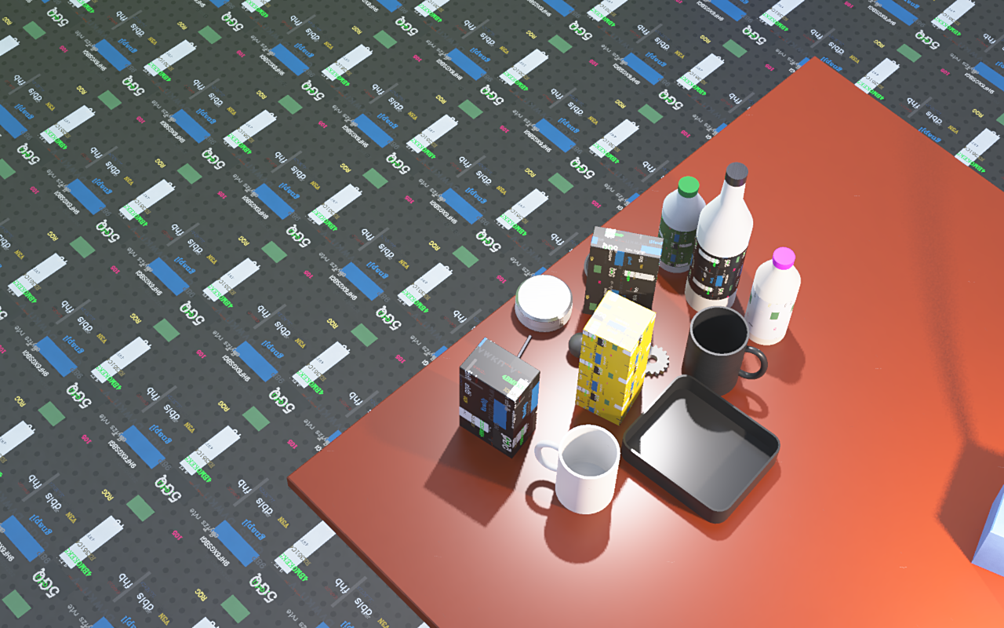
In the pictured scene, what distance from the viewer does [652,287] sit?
8.019 ft

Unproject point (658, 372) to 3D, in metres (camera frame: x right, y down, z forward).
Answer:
(0.228, 0.085, 2.474)

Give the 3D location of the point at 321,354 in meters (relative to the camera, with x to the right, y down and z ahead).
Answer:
(-0.356, 0.080, 3.352)

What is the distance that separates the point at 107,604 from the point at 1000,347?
5.306 feet

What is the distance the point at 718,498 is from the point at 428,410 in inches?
16.98

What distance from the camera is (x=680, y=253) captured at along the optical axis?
8.331ft

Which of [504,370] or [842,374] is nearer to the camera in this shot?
[504,370]

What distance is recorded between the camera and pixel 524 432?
2.385 m

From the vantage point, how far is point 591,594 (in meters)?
2.289

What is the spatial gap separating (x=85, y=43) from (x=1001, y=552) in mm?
2386

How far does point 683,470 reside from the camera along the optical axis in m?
2.392

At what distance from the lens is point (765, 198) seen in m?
2.662

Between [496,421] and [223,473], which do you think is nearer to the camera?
[496,421]

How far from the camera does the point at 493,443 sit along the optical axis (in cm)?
239.9

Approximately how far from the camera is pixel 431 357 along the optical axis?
11.001 ft

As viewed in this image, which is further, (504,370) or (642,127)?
(642,127)

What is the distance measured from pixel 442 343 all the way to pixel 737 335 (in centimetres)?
103.9
